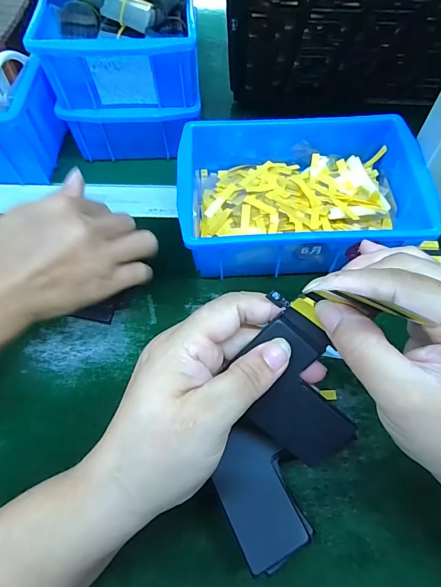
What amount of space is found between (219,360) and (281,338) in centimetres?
3.3

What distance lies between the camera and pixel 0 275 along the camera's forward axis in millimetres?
233

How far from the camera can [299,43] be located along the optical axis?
32.8cm

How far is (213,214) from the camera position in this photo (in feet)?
1.11

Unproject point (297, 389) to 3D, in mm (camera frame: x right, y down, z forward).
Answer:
(41, 50, 196)

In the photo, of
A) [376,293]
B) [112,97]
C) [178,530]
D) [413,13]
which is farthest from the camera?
[112,97]

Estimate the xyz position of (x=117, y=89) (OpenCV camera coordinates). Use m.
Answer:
(-0.090, -0.180, 0.338)

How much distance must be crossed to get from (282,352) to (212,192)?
0.21m

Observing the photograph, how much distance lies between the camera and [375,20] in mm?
288

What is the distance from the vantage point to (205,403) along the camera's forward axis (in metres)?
0.16

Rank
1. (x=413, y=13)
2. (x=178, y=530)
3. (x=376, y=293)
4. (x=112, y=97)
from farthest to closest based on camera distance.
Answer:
(x=112, y=97), (x=413, y=13), (x=178, y=530), (x=376, y=293)

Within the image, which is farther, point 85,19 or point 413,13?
point 85,19

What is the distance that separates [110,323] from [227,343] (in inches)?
5.96

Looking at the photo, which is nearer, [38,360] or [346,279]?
[346,279]

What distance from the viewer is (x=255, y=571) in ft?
0.66

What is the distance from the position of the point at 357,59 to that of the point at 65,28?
272mm

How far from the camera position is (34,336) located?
0.31 meters

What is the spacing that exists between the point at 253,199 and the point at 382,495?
248 millimetres

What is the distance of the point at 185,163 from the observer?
315 mm

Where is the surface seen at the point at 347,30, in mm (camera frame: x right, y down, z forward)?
(106, -218, 305)

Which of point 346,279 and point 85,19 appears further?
point 85,19

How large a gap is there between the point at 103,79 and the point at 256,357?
284mm

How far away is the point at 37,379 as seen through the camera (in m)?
0.29
